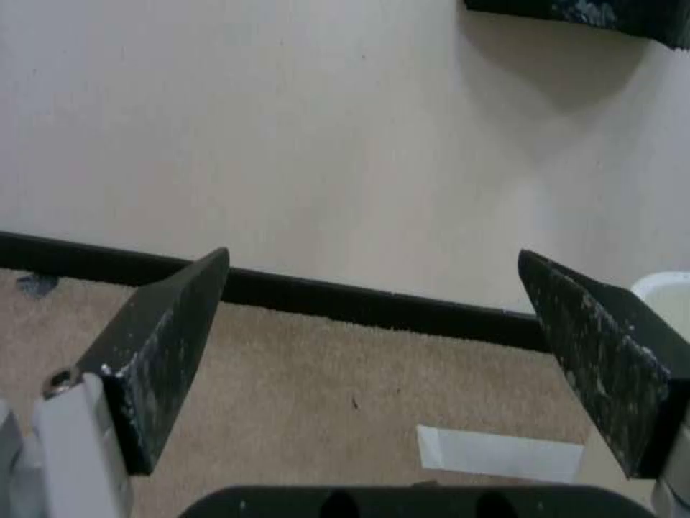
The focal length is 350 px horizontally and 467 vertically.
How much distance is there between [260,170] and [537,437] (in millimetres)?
485

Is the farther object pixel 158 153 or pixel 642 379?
pixel 158 153

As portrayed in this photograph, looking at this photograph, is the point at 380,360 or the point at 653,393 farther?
the point at 380,360

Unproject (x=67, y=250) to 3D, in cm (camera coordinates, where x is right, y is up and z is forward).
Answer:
(-45.3, 1.6, 56.4)

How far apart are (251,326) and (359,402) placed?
195 mm

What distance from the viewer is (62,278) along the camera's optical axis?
1.880 ft

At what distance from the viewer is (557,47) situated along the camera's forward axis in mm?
448

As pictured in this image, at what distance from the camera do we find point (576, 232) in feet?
1.767

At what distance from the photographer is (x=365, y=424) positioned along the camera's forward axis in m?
0.463

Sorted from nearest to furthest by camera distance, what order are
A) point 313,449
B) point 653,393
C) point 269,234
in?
point 653,393 → point 313,449 → point 269,234

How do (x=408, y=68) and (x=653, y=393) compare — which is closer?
(x=653, y=393)

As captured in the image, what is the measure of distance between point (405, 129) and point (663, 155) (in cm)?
36.8

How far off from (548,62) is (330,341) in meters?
0.423

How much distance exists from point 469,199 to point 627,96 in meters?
0.223

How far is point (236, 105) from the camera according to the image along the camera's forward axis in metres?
0.486

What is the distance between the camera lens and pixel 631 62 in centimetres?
45.2

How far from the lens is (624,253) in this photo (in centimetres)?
54.9

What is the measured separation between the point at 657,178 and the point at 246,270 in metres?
0.629

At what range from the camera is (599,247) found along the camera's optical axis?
54.6 centimetres

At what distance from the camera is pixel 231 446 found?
1.376 feet

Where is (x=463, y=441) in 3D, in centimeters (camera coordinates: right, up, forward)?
(15.8, -17.7, 46.3)

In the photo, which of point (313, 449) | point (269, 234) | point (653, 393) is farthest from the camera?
point (269, 234)

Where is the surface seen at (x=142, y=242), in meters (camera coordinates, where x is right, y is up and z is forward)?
(-0.329, 0.026, 0.566)
